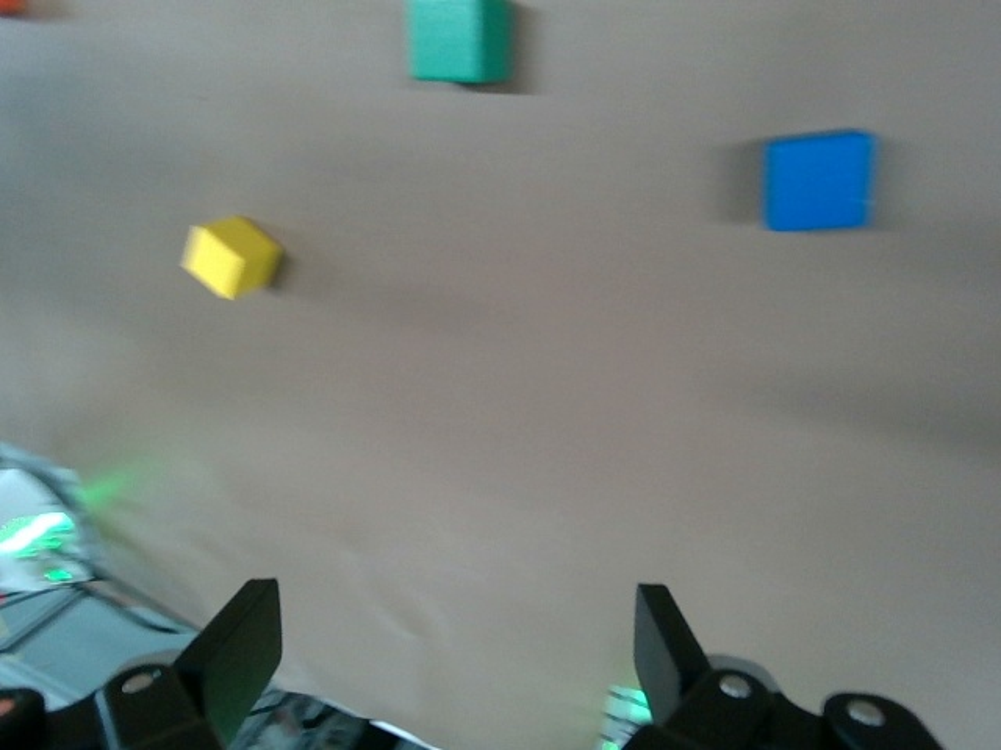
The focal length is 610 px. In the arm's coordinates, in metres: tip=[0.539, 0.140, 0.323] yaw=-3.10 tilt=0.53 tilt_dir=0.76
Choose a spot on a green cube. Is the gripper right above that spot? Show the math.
Green cube: pixel (460, 38)
Spot straight below the gripper: (665, 275)
Offset right in the picture ≈ -0.130 m
Offset up in the picture ≈ 0.152 m
Picture right, in the arm's axes = (cos(yaw), sin(yaw)) = (cos(-3.10), sin(-3.10)) = (-0.999, -0.042)
Picture up, in the arm's axes = (-sin(yaw), cos(yaw)) = (0.042, -0.999)
Move = offset right × picture right + offset up × picture up = -0.130 × (-0.999, -0.042) + 0.152 × (0.042, -0.999) = (0.136, -0.146) m
Goal = tip + move = (0.539, 0.140) + (0.136, -0.146) = (0.675, -0.006) m
Length of the move = √(0.136² + (-0.146)²) = 0.200 m
Lined up (within 0.02 m)? 0.200 ≥ 0.02, so no
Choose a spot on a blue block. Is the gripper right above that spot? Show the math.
Blue block: pixel (818, 172)
Spot straight below the gripper: (665, 275)
Offset right in the picture ≈ 0.083 m
Offset up in the picture ≈ 0.081 m
Picture right, in the arm's axes = (cos(yaw), sin(yaw)) = (cos(-3.10), sin(-3.10)) = (-0.999, -0.042)
Picture up, in the arm's axes = (-sin(yaw), cos(yaw)) = (0.042, -0.999)
Move = offset right × picture right + offset up × picture up = 0.083 × (-0.999, -0.042) + 0.081 × (0.042, -0.999) = (-0.080, -0.084) m
Goal = tip + move = (0.539, 0.140) + (-0.080, -0.084) = (0.459, 0.056) m
Length of the move = √((-0.080)² + (-0.084)²) = 0.116 m
Lined up (within 0.02 m)? 0.116 ≥ 0.02, so no
